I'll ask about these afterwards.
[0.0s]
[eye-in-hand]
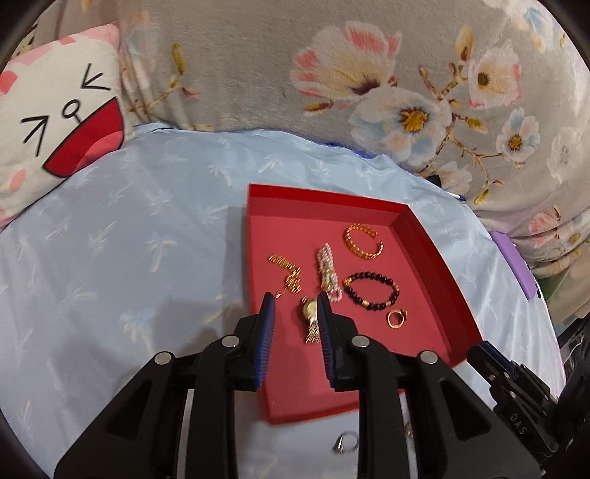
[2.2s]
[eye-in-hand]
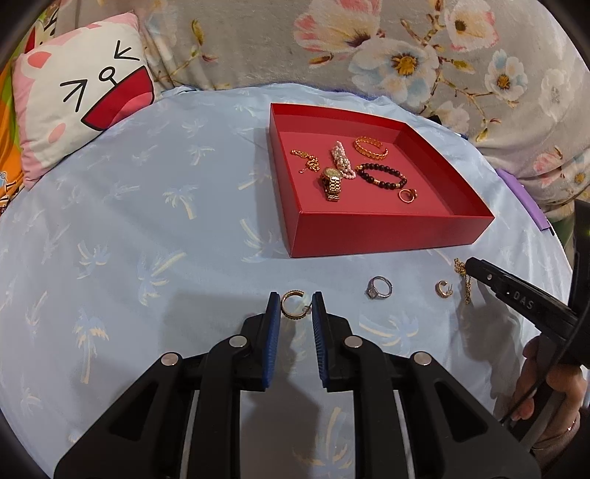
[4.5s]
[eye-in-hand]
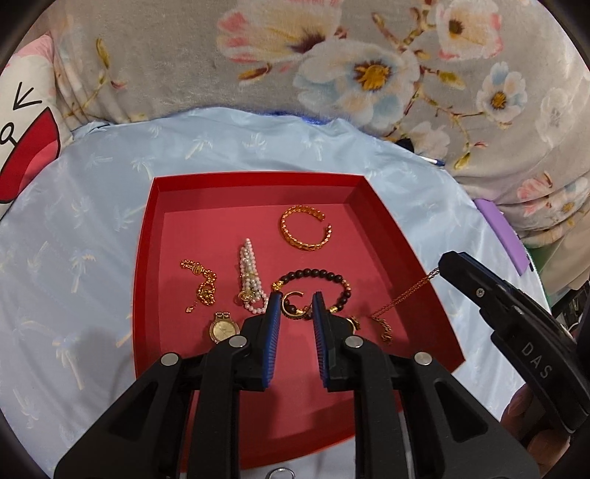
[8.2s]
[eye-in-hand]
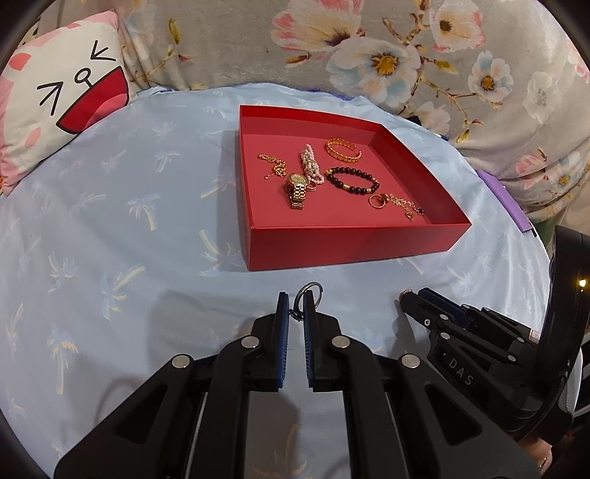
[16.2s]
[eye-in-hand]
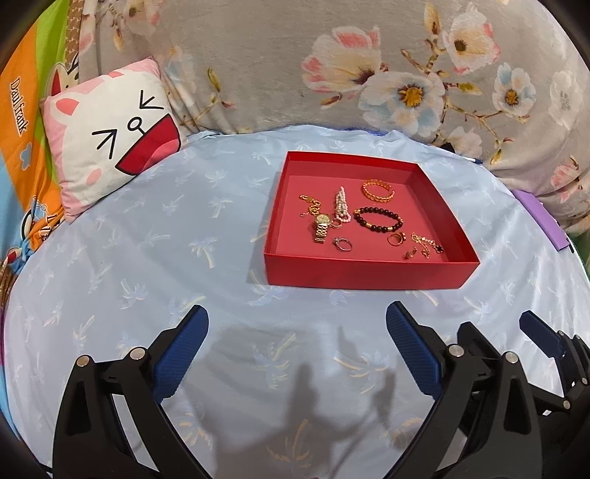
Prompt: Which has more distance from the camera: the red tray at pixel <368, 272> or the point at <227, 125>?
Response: the point at <227, 125>

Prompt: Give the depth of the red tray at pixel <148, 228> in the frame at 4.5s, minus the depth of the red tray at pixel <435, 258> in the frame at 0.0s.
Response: -4.0 inches

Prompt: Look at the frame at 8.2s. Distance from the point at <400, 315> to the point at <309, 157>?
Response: around 8.1 inches

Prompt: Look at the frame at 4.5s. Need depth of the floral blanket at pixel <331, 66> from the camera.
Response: around 11.4 inches

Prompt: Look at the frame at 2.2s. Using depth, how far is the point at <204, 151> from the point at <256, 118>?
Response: around 5.0 inches

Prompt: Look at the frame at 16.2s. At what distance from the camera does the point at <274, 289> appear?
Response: around 9.2 inches

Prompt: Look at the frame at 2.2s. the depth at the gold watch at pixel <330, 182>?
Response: around 8.9 inches

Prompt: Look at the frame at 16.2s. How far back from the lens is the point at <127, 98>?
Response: around 13.0 inches

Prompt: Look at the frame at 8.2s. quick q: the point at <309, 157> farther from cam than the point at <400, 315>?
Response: yep

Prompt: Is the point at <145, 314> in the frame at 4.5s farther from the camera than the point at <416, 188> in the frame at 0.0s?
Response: nope

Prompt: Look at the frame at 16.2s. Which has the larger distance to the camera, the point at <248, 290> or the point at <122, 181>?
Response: the point at <122, 181>

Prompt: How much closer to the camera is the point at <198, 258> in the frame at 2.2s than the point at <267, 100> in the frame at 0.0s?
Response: 8.2 inches

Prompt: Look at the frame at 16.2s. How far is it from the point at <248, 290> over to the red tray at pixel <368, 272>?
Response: around 4.8 inches

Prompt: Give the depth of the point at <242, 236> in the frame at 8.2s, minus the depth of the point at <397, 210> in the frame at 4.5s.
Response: -4.7 inches

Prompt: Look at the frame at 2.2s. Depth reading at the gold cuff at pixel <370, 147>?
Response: around 13.2 inches

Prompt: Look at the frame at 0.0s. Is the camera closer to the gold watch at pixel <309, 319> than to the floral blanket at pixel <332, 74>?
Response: yep

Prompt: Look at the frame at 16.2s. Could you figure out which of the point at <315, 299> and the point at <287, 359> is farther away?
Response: the point at <315, 299>

